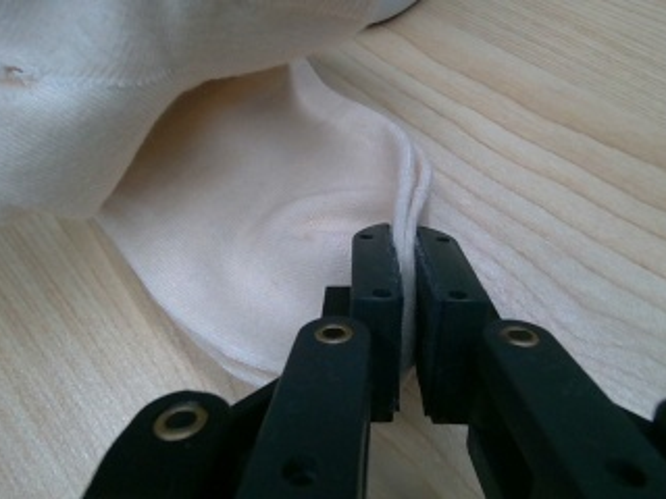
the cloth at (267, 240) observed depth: 112 millimetres.
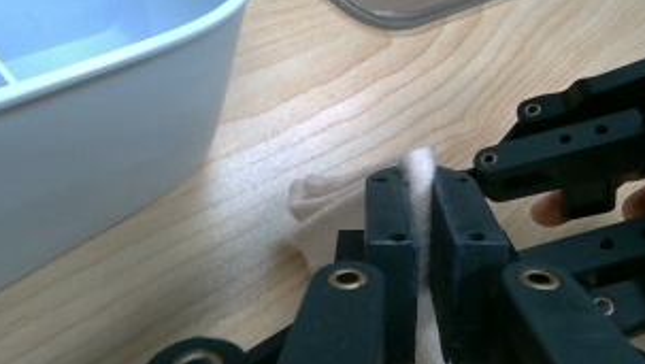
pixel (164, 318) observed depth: 141 millimetres.
